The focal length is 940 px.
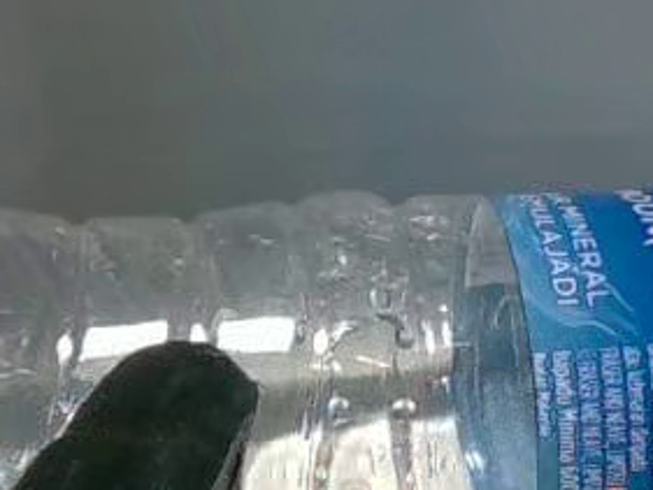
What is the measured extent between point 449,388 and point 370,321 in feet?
0.046

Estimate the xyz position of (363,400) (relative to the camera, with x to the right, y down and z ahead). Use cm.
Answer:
(0.5, 2.0, 11.7)

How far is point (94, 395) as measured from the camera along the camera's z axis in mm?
87

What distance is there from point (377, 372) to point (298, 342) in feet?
0.036

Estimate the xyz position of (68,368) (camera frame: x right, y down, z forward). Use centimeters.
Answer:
(-3.1, 1.5, 11.9)

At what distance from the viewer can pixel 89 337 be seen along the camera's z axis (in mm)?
122

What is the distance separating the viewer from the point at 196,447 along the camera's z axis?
3.20 inches

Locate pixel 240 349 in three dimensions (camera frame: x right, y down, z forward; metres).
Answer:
(-0.010, 0.013, 0.121)

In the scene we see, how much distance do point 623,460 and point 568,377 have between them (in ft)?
0.038

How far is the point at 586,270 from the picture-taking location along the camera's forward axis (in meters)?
0.114

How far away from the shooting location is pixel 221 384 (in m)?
0.090

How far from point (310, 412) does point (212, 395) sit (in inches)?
1.23

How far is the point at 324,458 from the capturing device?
116 millimetres

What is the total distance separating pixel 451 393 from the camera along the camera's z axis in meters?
0.115

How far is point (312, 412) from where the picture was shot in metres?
0.117

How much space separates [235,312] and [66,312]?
0.81 inches

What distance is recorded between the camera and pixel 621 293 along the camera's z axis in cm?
11.0
